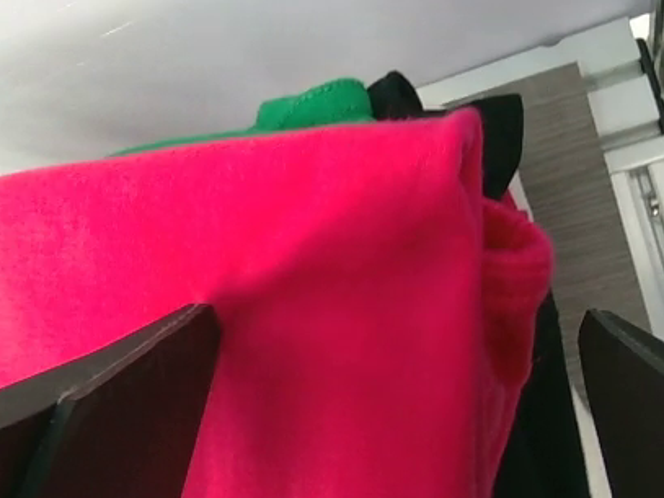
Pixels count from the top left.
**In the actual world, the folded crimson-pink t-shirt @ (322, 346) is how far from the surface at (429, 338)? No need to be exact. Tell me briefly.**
Looks like 2 cm.

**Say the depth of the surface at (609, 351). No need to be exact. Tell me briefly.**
Estimated at 12 cm.

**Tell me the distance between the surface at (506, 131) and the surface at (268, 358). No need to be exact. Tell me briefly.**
Around 12 cm.

